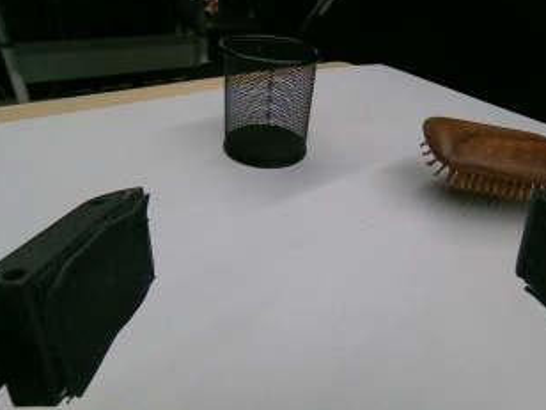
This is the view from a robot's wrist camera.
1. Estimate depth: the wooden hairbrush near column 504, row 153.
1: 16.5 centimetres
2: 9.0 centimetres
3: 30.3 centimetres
3: 30.3 centimetres
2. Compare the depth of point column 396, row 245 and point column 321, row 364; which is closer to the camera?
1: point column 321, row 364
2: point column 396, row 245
1: point column 321, row 364
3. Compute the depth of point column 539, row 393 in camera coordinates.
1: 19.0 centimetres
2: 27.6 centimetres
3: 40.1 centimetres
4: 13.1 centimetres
1: 19.0 centimetres
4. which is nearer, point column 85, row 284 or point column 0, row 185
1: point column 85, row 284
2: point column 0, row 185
1: point column 85, row 284
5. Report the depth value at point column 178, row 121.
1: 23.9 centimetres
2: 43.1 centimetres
2: 43.1 centimetres
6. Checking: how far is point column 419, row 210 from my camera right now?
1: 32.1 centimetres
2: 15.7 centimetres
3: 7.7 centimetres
1: 32.1 centimetres
